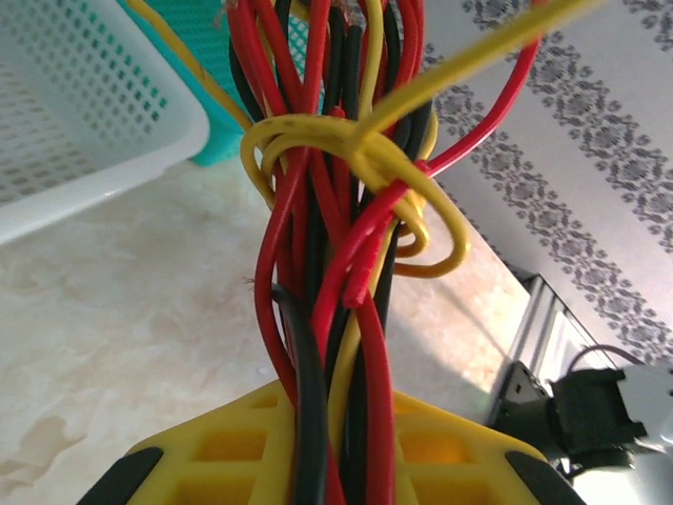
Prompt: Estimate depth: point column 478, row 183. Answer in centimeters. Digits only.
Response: 69.5

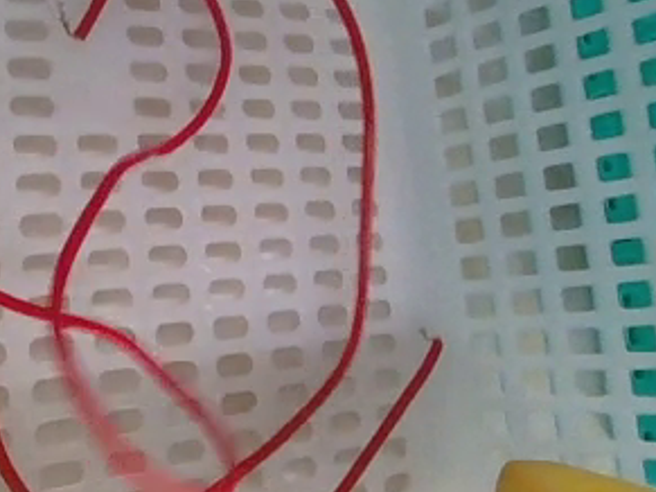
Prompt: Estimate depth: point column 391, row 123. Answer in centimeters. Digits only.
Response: 26.2

